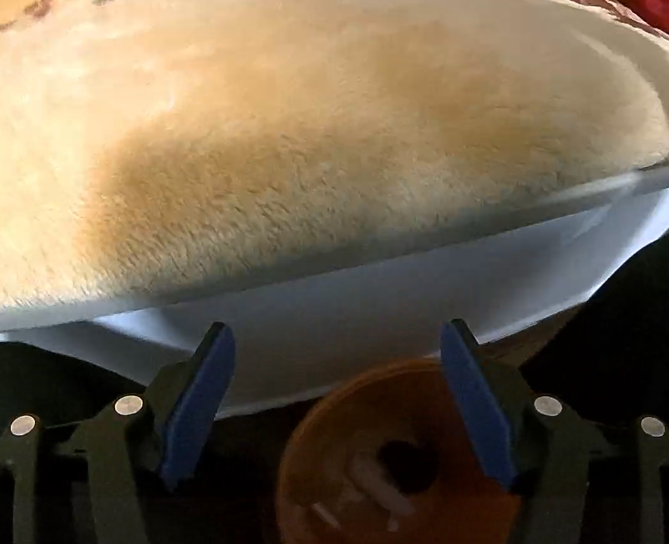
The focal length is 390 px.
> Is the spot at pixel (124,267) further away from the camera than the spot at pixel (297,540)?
No
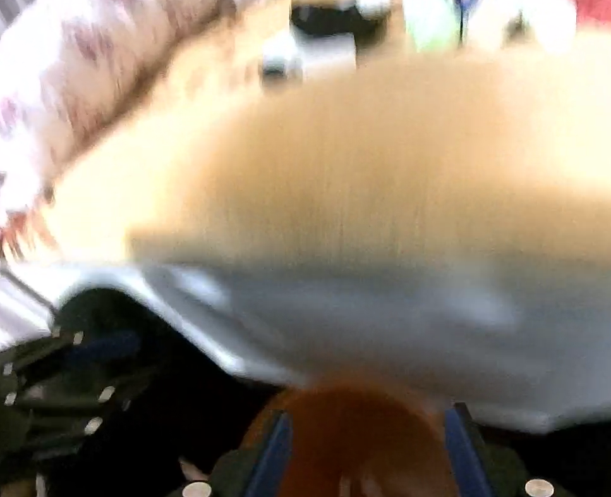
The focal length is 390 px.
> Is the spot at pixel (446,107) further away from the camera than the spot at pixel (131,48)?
No
